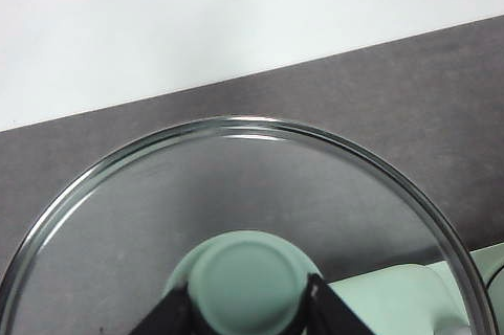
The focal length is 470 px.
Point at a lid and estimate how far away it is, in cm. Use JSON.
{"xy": [342, 197], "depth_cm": 51.5}
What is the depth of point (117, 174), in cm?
17.1
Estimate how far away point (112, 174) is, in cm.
17.0
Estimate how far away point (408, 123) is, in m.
0.577
